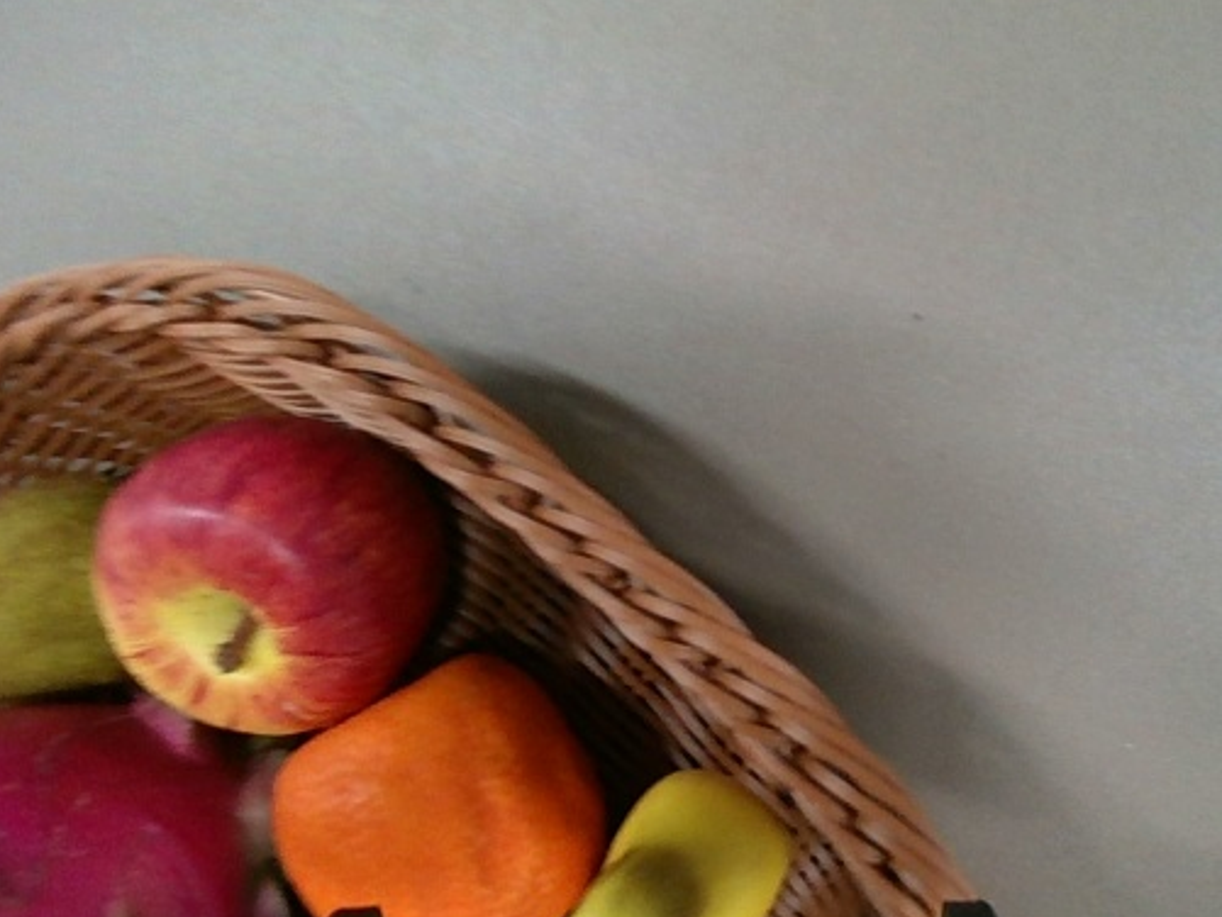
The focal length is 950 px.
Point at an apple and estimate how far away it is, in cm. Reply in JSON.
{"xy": [269, 559], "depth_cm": 19.6}
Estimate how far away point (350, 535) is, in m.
0.206
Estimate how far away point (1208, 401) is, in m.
0.200
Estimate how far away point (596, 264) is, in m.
0.233
